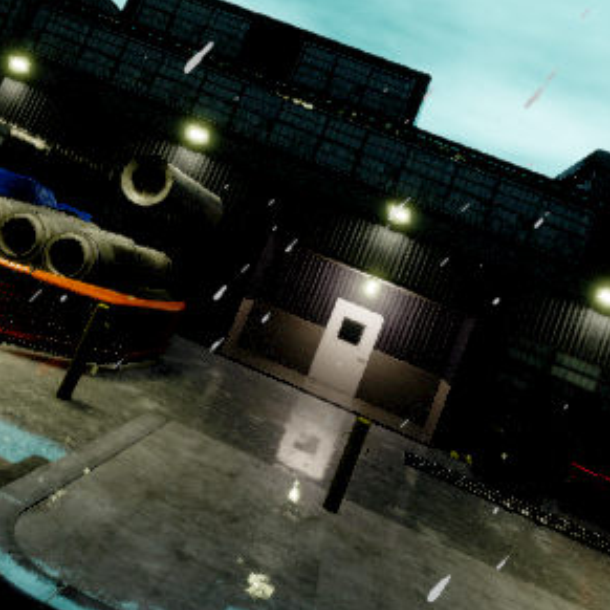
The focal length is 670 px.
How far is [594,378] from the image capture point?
1814 centimetres

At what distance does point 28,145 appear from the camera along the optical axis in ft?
63.8

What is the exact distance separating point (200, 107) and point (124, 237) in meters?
4.35

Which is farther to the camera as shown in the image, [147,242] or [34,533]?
[147,242]

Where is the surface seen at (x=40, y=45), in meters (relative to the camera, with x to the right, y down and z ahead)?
(-8.05, -7.98, 19.39)

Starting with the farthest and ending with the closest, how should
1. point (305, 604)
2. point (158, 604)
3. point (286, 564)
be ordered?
point (286, 564), point (305, 604), point (158, 604)

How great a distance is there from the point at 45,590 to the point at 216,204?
44.4 feet

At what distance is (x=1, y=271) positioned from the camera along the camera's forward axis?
10335mm

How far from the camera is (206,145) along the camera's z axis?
741 inches

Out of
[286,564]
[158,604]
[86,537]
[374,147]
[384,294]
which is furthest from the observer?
[384,294]

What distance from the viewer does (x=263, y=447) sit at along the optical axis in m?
11.5

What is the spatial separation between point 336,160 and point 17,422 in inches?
495

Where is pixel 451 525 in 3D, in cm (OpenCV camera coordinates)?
(238, 340, 1169)

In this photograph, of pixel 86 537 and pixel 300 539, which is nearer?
pixel 86 537

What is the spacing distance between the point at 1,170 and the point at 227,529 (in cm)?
1084

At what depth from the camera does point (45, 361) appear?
1098cm

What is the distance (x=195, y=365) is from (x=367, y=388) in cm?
655

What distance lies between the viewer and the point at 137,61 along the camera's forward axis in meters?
19.1

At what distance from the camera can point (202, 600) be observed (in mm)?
5828

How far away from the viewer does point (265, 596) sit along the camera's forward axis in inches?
249

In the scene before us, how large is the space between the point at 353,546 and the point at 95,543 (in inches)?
135

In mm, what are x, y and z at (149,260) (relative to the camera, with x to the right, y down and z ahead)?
(-3846, -1236, 16767)

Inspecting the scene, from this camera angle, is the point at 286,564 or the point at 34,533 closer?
the point at 34,533
